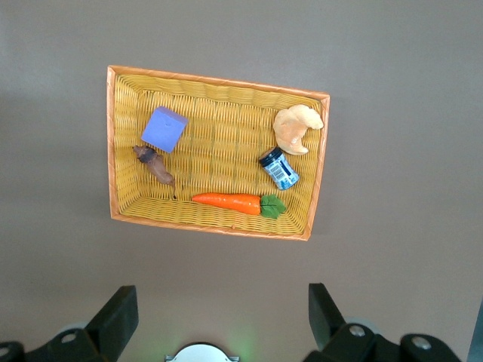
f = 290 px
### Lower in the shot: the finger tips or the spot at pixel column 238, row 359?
the spot at pixel column 238, row 359

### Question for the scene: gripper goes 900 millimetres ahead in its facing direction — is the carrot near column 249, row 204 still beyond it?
no

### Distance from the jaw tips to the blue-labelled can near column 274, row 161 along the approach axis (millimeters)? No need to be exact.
405 millimetres

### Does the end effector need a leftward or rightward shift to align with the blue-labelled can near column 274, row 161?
right

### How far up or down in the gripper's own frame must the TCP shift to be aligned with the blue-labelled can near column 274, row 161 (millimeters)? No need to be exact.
52 millimetres up

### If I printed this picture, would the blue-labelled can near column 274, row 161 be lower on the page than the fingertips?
no

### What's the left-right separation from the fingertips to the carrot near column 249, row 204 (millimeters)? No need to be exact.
27 millimetres to the right

